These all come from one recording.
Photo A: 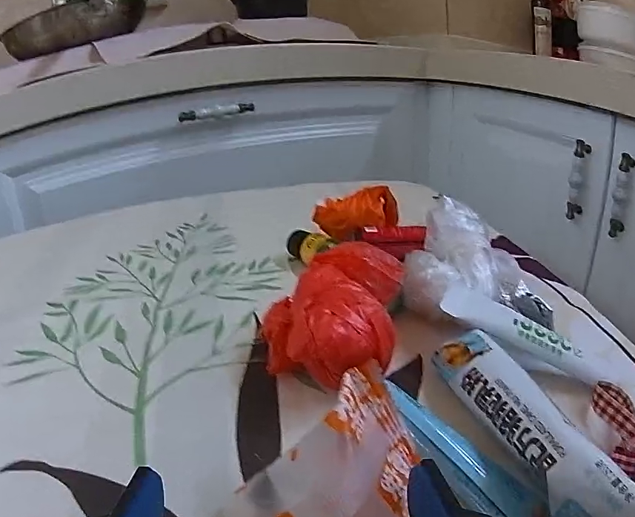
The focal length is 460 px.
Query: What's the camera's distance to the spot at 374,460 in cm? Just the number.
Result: 11
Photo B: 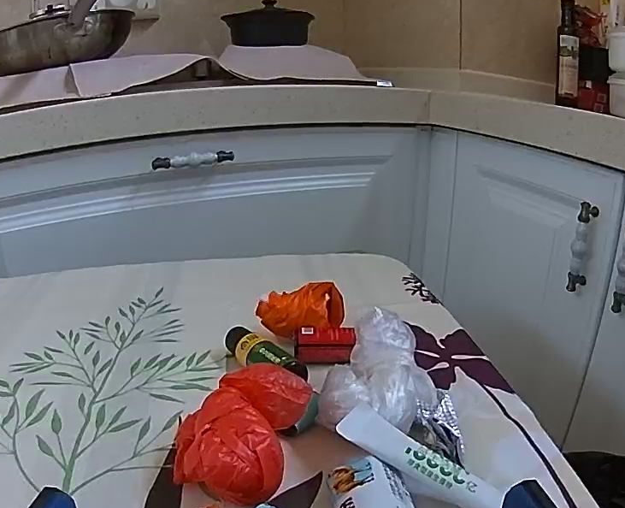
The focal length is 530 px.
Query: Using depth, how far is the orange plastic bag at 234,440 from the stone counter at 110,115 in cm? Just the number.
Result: 58
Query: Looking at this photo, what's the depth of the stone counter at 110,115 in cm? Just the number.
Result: 67
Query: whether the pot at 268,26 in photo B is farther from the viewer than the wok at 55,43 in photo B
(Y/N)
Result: Y
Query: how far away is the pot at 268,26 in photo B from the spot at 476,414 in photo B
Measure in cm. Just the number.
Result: 91
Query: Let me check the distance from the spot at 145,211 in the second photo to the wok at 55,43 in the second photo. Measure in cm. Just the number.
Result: 37
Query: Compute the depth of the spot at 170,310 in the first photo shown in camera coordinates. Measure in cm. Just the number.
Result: 26
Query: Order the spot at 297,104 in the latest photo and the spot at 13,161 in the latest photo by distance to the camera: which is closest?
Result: spot at 13,161 in the latest photo
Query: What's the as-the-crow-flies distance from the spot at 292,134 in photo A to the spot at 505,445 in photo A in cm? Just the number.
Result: 69
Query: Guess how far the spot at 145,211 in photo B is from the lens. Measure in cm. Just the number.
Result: 74
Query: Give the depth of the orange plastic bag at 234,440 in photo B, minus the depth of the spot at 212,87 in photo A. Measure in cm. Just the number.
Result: -46
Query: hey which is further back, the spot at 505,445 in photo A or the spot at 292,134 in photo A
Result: spot at 292,134 in photo A
